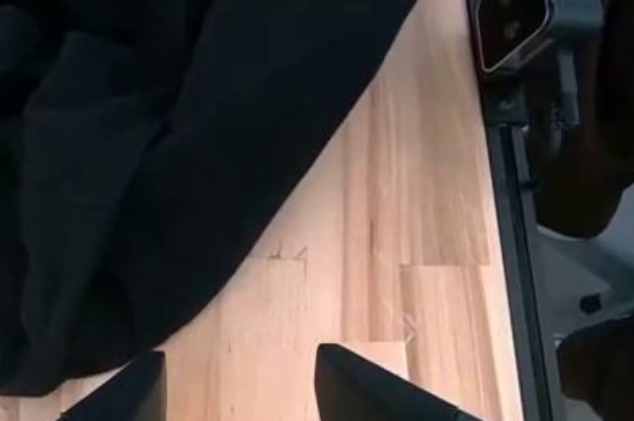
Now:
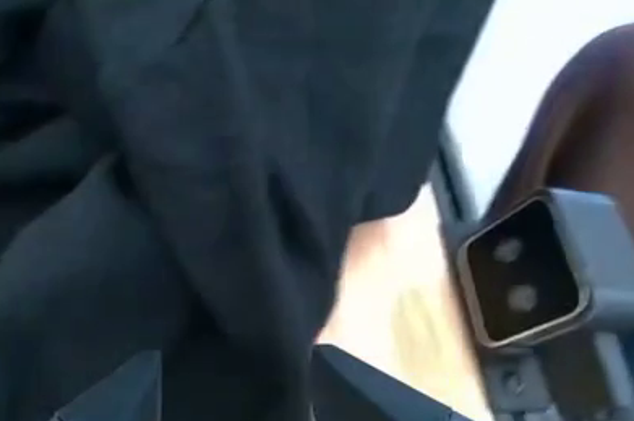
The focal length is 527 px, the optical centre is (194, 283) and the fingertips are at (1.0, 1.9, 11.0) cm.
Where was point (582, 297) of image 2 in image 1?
[547, 14]
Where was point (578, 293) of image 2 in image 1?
[545, 13]
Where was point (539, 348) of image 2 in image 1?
[521, 71]
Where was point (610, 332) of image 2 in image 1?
[567, 49]
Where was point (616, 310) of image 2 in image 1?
[571, 23]
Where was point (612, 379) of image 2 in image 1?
[563, 78]
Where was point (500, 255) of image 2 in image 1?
[502, 1]
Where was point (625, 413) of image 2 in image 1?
[567, 97]
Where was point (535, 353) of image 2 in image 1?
[519, 75]
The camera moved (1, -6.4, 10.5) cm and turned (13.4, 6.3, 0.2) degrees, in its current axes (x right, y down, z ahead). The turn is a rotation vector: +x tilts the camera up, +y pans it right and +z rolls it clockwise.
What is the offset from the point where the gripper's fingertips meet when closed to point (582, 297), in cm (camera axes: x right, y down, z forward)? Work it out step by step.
In image 1: (547, 14)
Lens distortion: small
With the camera's turn undone = (547, 14) rotated by (-13.4, -6.3, -0.2) degrees = (444, 165)
Disparity in x = 444 - 582 = -138 px
Pixels from centre = 444 - 194 = 250 px
Depth = (focal length · move right - pixels from centre · move ahead) / disparity = (527 · 1 - 250 · 10.5) / (-138) = (527 - 2625) / (-138) = -2098 / (-138) = 15.2 cm
Right of the camera ≈ 11.4 cm
Down from the camera ≈ 0.4 cm
Offset = (right, down, depth) - fingertips = (11.4, 0.4, 15.2) - (1.0, 1.9, 11.0) = (10.4, -1.5, 4.2) cm
If I closed now, would that point be between the fingertips? no
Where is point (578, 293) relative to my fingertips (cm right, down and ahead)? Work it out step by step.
In image 1: (545, 13)
Lens distortion: small
With the camera's turn undone = (545, 13) rotated by (-13.4, -6.3, -0.2) degrees = (442, 164)
Disparity in x = 442 - 578 = -136 px
Pixels from centre = 442 - 194 = 248 px
Depth = (focal length · move right - pixels from centre · move ahead) / disparity = (527 · 1 - 248 · 10.5) / (-136) = (527 - 2604) / (-136) = -2077 / (-136) = 15.3 cm
Right of the camera = (x - centre x) · depth / focal length = (578 - 194) · 15.3 / 527 = 11.1 cm
Down from the camera = (y - centre y) · depth / focal length = (293 - 283) · 15.3 / 527 = 0.3 cm
Offset = (right, down, depth) - fingertips = (11.1, 0.3, 15.3) - (1.0, 1.9, 11.0) = (10.1, -1.6, 4.3) cm
If I closed now, would that point be between the fingertips? no
